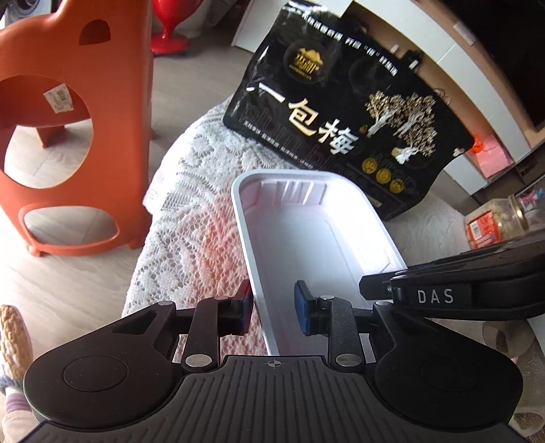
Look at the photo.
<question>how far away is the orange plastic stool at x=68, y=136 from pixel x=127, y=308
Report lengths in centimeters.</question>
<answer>77</answer>
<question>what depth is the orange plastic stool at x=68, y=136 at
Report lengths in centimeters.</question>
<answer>58</answer>
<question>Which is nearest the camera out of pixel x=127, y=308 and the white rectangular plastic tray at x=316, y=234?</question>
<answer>pixel x=127, y=308</answer>
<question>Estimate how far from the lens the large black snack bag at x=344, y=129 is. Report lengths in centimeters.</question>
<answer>23</answer>
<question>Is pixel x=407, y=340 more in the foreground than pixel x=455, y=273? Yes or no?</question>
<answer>Yes</answer>
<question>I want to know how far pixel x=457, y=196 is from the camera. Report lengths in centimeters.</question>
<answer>160</answer>
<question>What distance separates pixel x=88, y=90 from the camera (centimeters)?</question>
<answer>20</answer>
